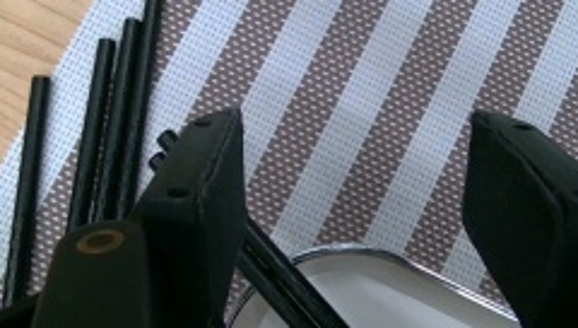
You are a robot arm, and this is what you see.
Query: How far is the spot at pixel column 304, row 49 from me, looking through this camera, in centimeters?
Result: approx. 14 centimeters
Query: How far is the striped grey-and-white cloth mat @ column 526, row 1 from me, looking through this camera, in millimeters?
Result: approx. 144 millimeters
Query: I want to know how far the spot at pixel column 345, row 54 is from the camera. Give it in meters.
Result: approx. 0.14 meters
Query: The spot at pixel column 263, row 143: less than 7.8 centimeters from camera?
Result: no
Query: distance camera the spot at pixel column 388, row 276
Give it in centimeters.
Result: approx. 13 centimeters
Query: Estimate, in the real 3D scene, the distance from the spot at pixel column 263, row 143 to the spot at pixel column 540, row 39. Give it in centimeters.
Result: approx. 8 centimeters
